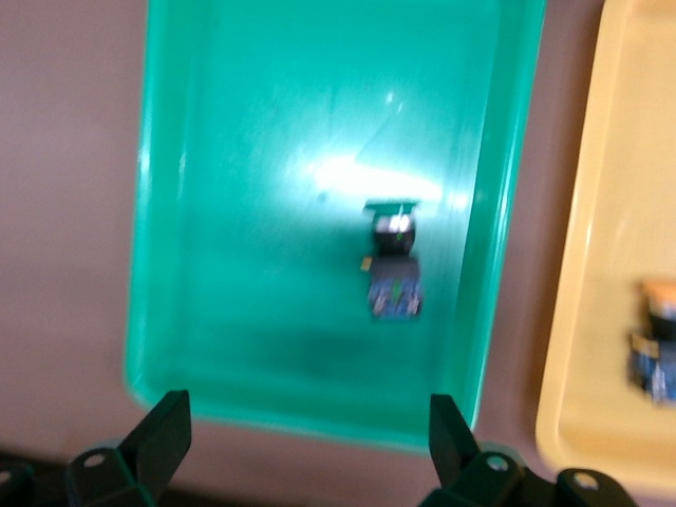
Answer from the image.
Please determine the vector pointing from the gripper's fingertips to the green button, with components in cm along the camera axes (x right, y down, z forward).

(4.5, -5.4, 10.3)

